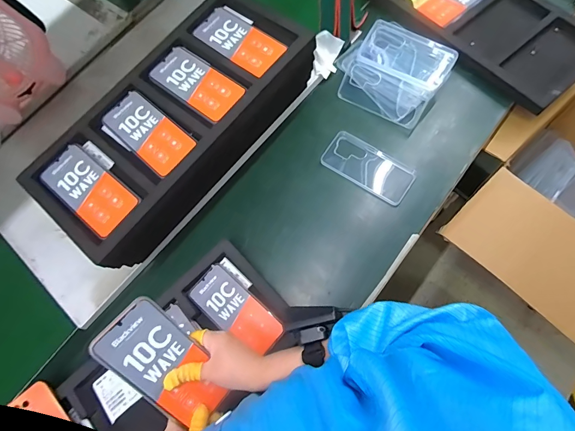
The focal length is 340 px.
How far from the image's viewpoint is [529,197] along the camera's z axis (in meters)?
0.67

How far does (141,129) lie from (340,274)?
16.32 inches

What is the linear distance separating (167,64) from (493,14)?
2.168 feet

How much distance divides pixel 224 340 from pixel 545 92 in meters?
0.71

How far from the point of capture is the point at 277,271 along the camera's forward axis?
2.061 ft

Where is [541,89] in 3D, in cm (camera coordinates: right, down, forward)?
(48.2, -23.9, 64.1)

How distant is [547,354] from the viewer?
1.15m

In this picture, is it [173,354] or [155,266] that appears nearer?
[173,354]

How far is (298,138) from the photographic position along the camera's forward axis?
687mm

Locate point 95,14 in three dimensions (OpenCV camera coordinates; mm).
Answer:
(-489, -512, 893)

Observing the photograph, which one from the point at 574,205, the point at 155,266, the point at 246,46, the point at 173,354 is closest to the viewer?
the point at 173,354

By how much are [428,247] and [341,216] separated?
807mm

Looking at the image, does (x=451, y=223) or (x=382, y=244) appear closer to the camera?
(x=382, y=244)

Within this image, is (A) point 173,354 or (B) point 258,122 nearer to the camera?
(A) point 173,354

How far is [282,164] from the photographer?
67.4 cm

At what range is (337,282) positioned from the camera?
614 mm

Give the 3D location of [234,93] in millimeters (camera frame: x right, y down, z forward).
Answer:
(-84, -194, 552)

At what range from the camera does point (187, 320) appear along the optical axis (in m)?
0.60

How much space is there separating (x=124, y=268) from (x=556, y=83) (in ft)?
2.87

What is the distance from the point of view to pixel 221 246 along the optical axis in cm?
62.2

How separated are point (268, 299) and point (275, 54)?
0.42 m

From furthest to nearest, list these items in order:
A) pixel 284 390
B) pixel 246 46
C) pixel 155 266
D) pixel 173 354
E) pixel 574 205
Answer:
pixel 574 205 → pixel 155 266 → pixel 246 46 → pixel 173 354 → pixel 284 390

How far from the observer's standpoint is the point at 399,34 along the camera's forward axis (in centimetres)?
67.4
